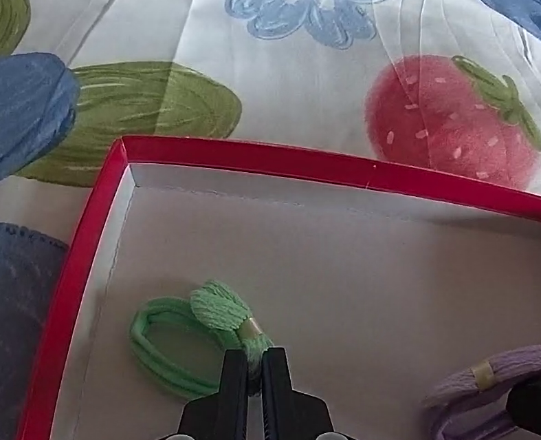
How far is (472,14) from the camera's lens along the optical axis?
267mm

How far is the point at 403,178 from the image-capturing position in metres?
0.16

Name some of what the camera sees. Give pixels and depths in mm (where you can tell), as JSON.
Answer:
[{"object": "purple hair tie", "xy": [487, 382]}, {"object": "green yarn hair tie", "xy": [170, 341]}, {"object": "shallow red tray", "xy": [248, 149], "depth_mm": 156}]

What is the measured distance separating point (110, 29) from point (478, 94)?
0.21 meters

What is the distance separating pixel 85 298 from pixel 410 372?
0.378ft

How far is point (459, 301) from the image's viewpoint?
0.16 metres

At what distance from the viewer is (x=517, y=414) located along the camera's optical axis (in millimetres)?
113

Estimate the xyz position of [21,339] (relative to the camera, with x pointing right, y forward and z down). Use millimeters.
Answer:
(-81, 117, 38)

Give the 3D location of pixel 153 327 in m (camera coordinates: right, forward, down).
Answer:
(-0.039, 0.135, 0.035)

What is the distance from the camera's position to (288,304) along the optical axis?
14.7 cm

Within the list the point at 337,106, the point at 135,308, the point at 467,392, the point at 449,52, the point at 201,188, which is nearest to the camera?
the point at 467,392

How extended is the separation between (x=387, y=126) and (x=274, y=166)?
0.260 feet

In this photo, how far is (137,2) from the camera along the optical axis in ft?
0.69

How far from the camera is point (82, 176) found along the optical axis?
155 millimetres

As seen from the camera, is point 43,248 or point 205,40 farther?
point 205,40

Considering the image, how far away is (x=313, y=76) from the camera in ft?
0.72

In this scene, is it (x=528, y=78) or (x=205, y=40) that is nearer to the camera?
(x=205, y=40)

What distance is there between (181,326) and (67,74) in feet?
0.43
